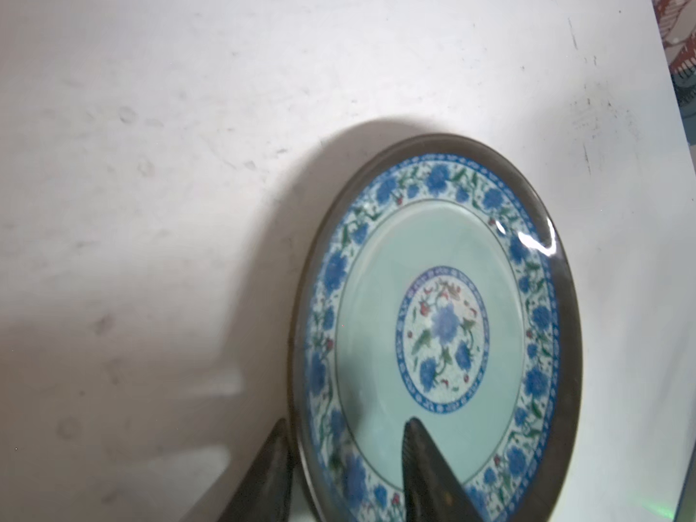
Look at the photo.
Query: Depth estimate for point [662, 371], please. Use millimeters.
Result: The camera is 263 mm from point [662, 371].
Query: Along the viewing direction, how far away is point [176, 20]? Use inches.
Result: Maybe 3.5 in.
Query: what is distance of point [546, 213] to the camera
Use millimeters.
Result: About 152 mm.
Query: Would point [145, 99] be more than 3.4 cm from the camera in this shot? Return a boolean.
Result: True
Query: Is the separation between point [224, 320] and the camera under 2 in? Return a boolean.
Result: False
